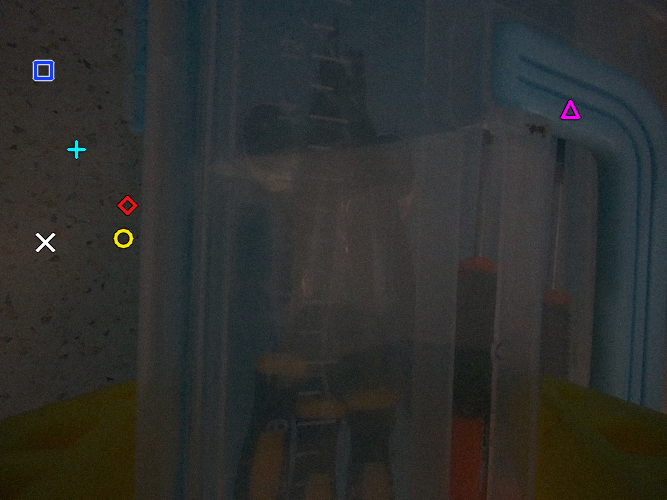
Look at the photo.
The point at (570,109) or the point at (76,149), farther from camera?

The point at (76,149).

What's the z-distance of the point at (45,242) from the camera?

15.0 cm.

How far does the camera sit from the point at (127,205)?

16.3 cm.

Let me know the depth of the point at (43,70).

15.0 cm.

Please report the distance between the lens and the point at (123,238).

16.3 cm.

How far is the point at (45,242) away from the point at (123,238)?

2.6 cm.

